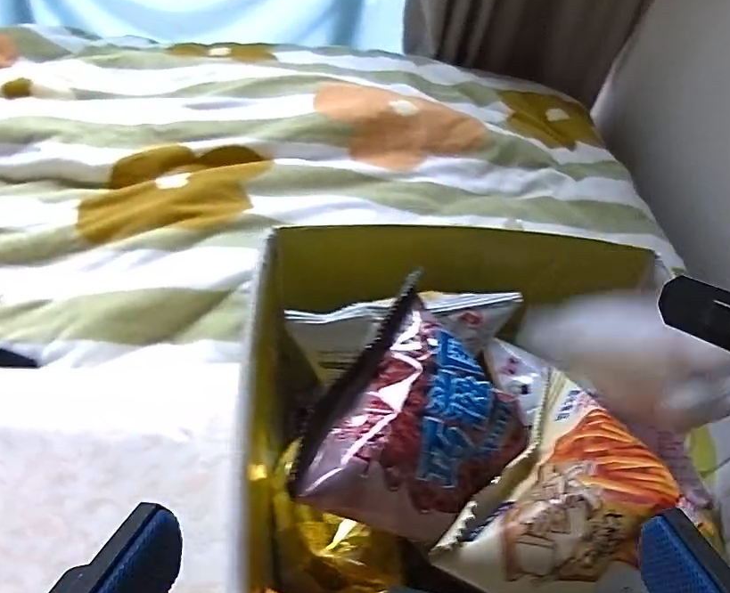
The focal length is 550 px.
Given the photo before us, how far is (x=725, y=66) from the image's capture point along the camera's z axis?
2.715 ft

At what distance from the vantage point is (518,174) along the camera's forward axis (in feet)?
2.957

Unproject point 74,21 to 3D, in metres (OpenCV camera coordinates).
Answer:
(-0.804, -0.768, 1.217)

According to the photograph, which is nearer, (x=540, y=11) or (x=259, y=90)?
(x=259, y=90)

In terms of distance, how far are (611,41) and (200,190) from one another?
105.4cm

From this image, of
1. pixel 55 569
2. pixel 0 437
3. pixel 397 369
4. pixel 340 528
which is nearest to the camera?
pixel 397 369

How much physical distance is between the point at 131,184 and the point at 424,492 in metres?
0.739

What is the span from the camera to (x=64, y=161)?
0.767 m

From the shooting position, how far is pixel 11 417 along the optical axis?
1.062 feet

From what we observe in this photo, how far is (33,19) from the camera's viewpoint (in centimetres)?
118.0

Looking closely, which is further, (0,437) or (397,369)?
(0,437)

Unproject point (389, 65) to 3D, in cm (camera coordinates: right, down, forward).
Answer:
(4.4, -50.7, 112.6)

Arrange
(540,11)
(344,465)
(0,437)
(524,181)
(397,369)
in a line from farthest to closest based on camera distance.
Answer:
(540,11) > (524,181) > (0,437) > (397,369) > (344,465)

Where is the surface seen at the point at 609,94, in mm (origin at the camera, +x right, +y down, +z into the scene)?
(613, -537, 1251)

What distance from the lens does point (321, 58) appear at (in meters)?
1.104

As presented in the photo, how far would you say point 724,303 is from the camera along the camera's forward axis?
5.47 inches

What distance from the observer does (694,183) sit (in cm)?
94.4

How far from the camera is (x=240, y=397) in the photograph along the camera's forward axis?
22.3cm

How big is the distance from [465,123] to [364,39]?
63.6 centimetres

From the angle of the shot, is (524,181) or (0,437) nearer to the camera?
(0,437)

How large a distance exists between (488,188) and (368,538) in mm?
748

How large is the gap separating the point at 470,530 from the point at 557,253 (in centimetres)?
20.7

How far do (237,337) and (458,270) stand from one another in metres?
0.354
